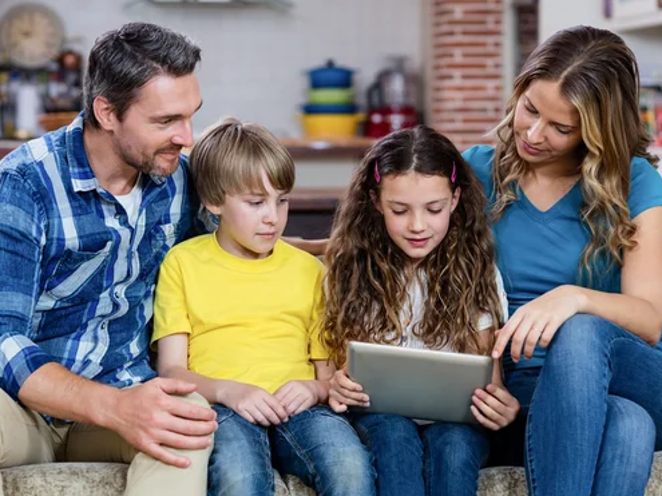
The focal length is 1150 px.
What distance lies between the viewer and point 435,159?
6.64 feet

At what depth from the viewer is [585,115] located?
6.61ft

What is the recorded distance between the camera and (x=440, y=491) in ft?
5.92

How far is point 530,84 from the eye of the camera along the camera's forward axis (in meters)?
2.10

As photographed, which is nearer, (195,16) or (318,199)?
(318,199)

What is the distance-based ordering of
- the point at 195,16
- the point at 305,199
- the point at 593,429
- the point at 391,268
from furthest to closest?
the point at 195,16, the point at 305,199, the point at 391,268, the point at 593,429

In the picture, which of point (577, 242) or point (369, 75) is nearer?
point (577, 242)

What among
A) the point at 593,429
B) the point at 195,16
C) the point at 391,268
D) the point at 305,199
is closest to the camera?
the point at 593,429

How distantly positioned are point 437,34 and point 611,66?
5280 millimetres

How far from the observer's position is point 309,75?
7.66 meters

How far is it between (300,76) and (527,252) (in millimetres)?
5931

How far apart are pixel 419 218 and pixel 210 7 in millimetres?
6090

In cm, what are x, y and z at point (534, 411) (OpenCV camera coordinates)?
(32, 25, 179)

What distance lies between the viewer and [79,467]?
1807 millimetres

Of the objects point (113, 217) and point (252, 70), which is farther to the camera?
point (252, 70)

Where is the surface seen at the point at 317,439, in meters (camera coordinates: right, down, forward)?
(-0.02, 0.31, 1.84)

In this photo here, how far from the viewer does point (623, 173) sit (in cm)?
206

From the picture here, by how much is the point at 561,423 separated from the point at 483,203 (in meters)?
0.50

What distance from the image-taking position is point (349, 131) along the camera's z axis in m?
7.59

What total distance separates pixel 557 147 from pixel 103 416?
0.94m

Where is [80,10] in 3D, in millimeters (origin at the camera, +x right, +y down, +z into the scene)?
(-1657, -1578, 7599)

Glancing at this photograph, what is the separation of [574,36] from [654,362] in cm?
61

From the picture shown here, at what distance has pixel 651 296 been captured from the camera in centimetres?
199
